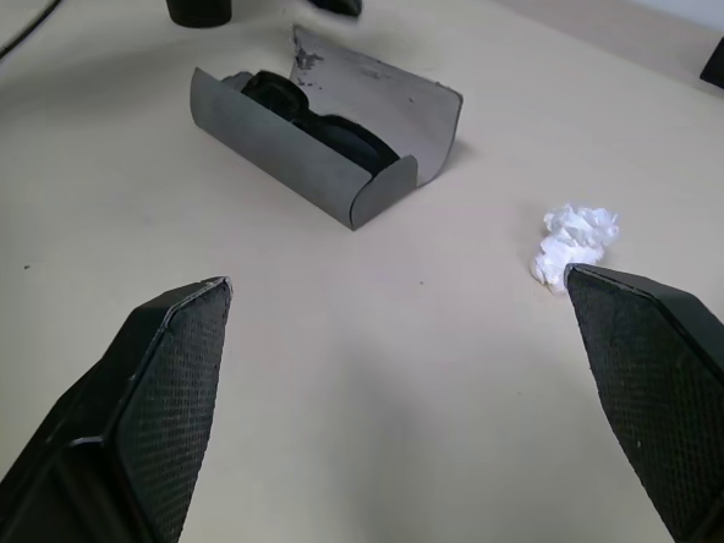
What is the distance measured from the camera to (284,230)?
0.261 meters

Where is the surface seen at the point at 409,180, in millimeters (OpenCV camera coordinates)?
(28, -54, 284)

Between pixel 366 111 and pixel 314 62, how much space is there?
2.51 inches

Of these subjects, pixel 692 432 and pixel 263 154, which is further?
pixel 263 154

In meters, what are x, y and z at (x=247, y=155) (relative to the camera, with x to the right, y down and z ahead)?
(-0.072, -0.073, 0.302)

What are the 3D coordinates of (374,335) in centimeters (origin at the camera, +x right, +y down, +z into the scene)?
(0.6, 2.8, 21.5)

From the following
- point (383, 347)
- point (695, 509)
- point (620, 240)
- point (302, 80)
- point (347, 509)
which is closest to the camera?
point (695, 509)

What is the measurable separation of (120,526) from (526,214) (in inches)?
10.59

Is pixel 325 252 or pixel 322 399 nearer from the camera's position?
pixel 322 399

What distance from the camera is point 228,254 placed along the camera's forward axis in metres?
0.243

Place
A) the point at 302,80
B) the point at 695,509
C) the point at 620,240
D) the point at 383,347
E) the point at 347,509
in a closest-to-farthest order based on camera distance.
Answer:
the point at 695,509 → the point at 347,509 → the point at 383,347 → the point at 620,240 → the point at 302,80

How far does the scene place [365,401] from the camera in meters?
0.192

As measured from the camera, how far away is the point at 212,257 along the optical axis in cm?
24.1

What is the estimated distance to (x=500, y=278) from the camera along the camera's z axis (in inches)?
9.82

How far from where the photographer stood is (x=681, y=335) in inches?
2.64

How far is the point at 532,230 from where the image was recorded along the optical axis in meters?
0.278

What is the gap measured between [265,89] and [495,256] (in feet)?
0.569

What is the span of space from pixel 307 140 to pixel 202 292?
0.200 m

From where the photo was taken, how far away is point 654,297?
7.4 cm

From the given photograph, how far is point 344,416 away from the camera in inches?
7.34

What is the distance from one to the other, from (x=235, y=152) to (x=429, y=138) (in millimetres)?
126

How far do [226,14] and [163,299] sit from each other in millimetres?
475
